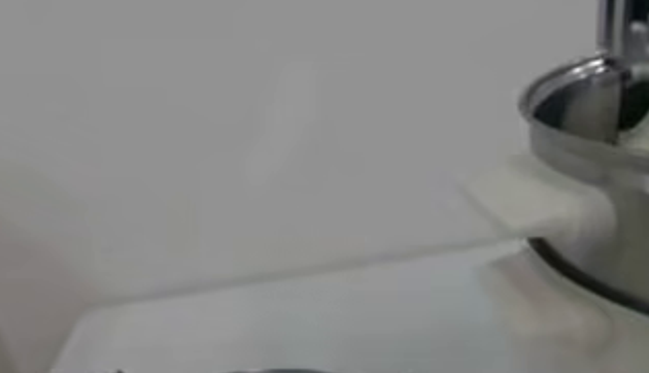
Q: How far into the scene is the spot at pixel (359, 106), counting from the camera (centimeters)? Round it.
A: About 68 cm.
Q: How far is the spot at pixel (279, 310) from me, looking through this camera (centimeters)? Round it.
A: About 66 cm.
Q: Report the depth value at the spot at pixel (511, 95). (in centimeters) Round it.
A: About 68 cm.
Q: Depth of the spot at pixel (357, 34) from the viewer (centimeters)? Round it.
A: About 66 cm.
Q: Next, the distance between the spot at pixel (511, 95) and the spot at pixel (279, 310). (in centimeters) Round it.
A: About 30 cm.
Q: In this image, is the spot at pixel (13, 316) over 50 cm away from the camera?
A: Yep.
